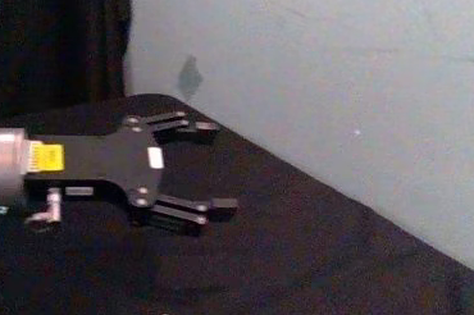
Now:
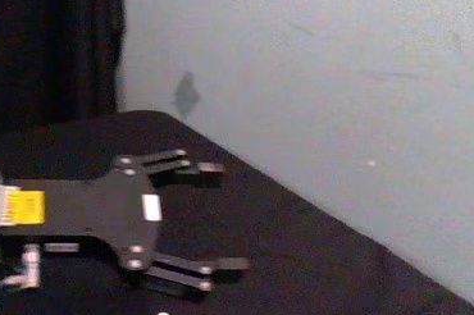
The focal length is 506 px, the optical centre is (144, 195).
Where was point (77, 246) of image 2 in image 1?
[92, 190]
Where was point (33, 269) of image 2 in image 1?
[56, 208]
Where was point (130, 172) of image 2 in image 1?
[136, 129]
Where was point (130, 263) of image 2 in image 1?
[137, 201]
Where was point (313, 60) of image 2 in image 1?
[304, 40]
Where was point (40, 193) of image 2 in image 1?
[60, 146]
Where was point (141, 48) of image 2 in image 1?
[147, 35]
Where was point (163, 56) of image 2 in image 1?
[168, 43]
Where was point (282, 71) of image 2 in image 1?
[276, 51]
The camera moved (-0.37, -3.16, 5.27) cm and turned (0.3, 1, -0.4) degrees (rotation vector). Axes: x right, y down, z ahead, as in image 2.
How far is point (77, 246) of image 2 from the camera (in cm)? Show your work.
In image 1: (92, 190)
Lens distortion: small
Corrected for the turn = (92, 190) rotated by (-0.3, -1, 0.4) degrees = (83, 192)
Parallax in y = 192 - 246 = -54 px
Pixels from centre = 192 - 195 = -3 px
Depth = (focal length * move down - pixels from centre * move ahead) / parallax = (506 * (-3.16) - (-3) * 5.27) / (-54) = (-1598.96 - (-15.81)) / (-54) = -1583.15 / (-54) = 29.3 cm
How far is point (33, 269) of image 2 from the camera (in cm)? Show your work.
In image 1: (56, 208)
Lens distortion: small
Corrected for the turn = (56, 208) rotated by (-0.3, -1, 0.4) degrees = (47, 210)
Parallax in y = 210 - 269 = -59 px
Pixels from centre = 210 - 195 = 15 px
Depth = (focal length * move down - pixels from centre * move ahead) / parallax = (506 * (-3.16) - 15 * 5.27) / (-59) = (-1598.96 - 79.05) / (-59) = -1678.01 / (-59) = 28.4 cm
